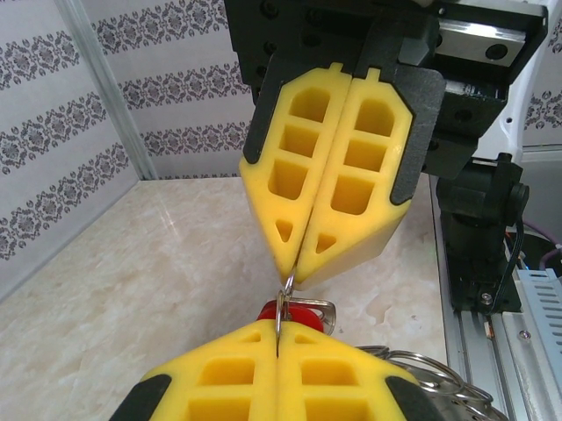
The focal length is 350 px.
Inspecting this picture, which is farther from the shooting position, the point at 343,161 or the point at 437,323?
the point at 437,323

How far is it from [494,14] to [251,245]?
506 millimetres

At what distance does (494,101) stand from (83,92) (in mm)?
901

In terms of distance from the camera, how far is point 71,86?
779 millimetres

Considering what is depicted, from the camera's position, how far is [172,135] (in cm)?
89.7

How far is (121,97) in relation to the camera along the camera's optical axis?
0.871 metres

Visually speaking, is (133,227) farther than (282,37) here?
Yes

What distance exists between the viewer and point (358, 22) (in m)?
0.109

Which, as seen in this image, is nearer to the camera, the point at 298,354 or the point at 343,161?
the point at 298,354

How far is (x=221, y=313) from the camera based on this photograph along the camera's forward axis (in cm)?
47.5

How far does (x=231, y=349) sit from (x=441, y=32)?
0.373 feet

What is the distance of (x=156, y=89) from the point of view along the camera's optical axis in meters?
0.831

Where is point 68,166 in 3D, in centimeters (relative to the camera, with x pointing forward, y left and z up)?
(77.5, 46.6, 10.7)

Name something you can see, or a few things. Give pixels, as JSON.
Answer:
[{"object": "tiny bright red oblong key", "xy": [294, 311]}]

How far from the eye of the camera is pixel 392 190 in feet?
0.314

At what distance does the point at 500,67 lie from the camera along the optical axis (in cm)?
11.5

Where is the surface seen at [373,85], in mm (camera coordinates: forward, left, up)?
(101, -29, 38)

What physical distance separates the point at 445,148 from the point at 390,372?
0.104 metres
